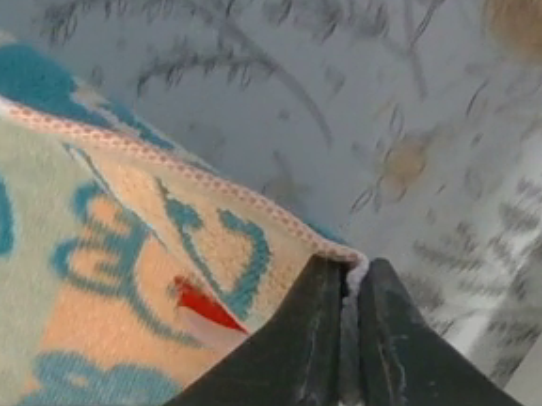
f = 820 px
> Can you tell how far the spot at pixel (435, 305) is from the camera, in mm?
277
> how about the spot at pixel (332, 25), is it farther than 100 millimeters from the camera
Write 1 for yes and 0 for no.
1
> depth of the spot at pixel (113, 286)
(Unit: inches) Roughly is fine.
11
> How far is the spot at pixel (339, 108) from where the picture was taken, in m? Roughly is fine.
0.25
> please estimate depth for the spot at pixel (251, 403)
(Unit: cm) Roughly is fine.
8
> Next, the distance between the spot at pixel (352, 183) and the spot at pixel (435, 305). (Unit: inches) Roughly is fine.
2
